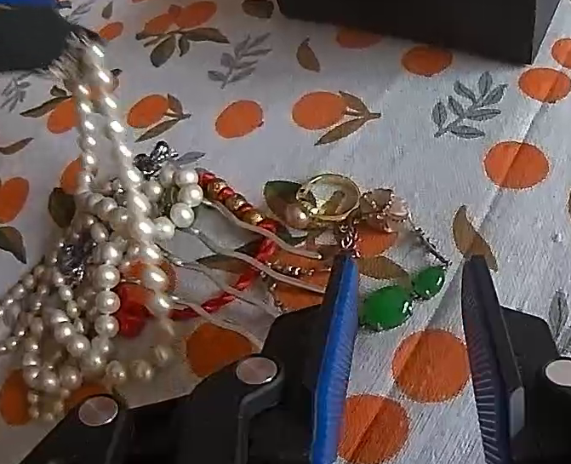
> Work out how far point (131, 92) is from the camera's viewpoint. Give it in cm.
24.4
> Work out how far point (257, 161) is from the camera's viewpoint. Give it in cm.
19.5
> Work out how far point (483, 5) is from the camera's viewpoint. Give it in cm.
17.1
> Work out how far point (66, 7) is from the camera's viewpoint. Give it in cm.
33.4
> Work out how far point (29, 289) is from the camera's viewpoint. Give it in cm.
18.9
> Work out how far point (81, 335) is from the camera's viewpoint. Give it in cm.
16.3
